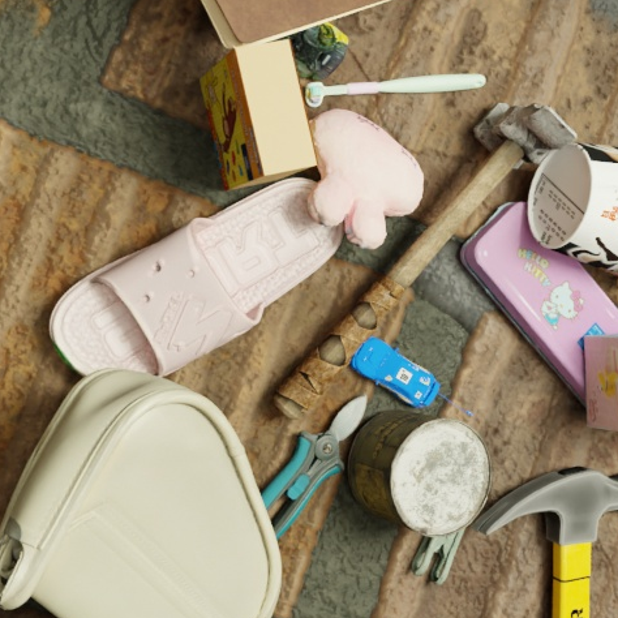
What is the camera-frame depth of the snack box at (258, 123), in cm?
87.4
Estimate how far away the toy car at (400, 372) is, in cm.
94.5
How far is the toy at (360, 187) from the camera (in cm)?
92.8
